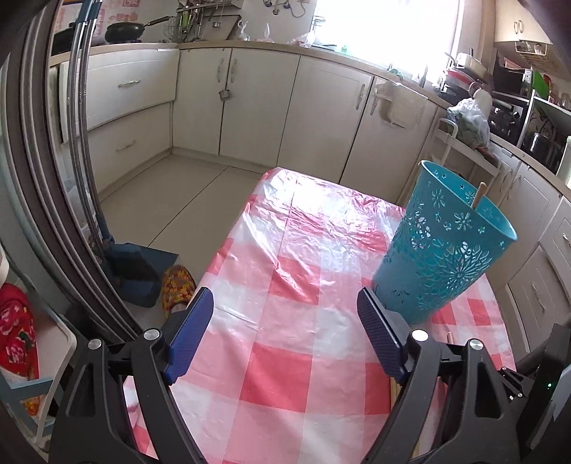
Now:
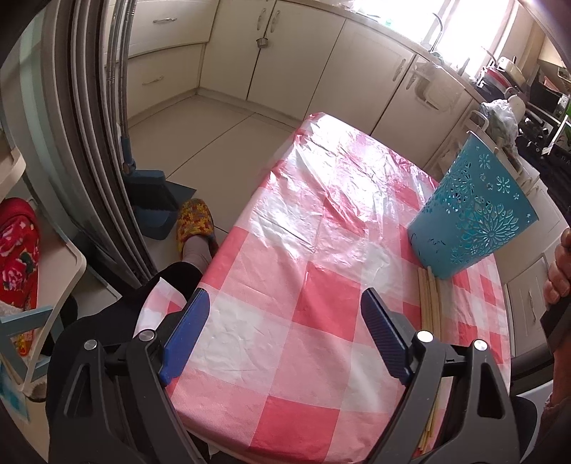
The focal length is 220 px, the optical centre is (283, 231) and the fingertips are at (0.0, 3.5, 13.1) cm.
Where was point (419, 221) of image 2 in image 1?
[381, 272]
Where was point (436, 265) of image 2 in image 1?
[405, 313]
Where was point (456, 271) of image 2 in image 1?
[430, 313]
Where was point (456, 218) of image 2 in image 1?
[416, 267]
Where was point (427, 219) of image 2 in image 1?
[388, 270]
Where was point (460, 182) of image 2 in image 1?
[415, 226]
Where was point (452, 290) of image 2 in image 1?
[431, 330]
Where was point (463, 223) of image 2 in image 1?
[424, 271]
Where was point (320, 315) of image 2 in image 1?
[267, 392]
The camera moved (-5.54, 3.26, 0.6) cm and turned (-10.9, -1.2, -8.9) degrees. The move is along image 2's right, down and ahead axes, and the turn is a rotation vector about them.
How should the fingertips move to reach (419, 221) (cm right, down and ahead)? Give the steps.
In image 1: (381, 272)
Lens distortion: too large to triangulate
Depth ≈ 23.9 cm
Right of the camera ≈ 17.1 cm
Down from the camera ≈ -1.3 cm
From the fingertips = (right, down, depth) - fingertips = (17.1, -1.3, 23.9) - (0.0, 3.5, 13.1) = (17.1, -4.8, 10.8) cm
Between the fingers? no
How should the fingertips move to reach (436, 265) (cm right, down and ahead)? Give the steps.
In image 1: (405, 313)
Lens distortion: too large to triangulate
Depth ≈ 21.7 cm
Right of the camera ≈ 18.5 cm
Down from the camera ≈ 4.0 cm
From the fingertips = (right, down, depth) - fingertips = (18.5, 4.0, 21.7) - (0.0, 3.5, 13.1) = (18.5, 0.5, 8.6) cm
Between the fingers? no
